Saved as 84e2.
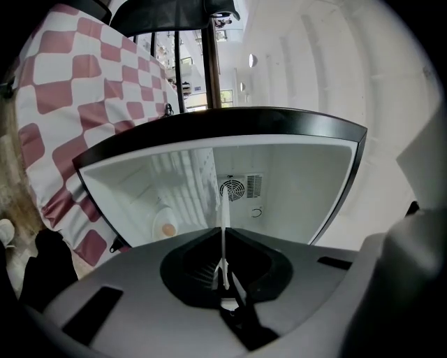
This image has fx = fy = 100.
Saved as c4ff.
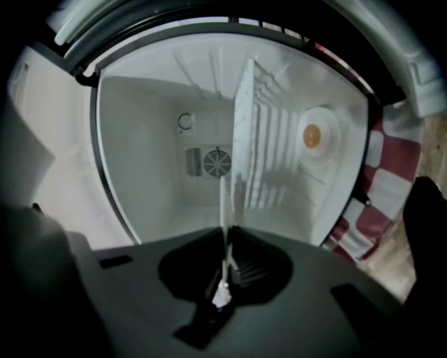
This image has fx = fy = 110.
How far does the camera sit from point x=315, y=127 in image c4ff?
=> Depth: 18.6 cm.
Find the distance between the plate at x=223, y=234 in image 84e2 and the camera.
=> 9.9 cm or so.
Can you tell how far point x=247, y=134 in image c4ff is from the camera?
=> 11.3 cm, roughly.
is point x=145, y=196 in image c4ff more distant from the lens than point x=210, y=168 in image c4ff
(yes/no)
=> no
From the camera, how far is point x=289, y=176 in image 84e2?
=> 22.4 cm from the camera.
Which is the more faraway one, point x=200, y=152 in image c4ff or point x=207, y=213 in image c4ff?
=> The farther one is point x=207, y=213 in image c4ff.
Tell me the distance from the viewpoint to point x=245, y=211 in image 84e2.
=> The camera is 38.5 cm from point x=245, y=211 in image 84e2.
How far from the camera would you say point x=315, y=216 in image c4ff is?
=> It's roughly 20.9 cm from the lens.
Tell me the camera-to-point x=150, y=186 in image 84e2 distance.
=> Close to 27.9 cm.
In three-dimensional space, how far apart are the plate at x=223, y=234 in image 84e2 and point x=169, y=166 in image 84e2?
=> Around 27.1 cm.
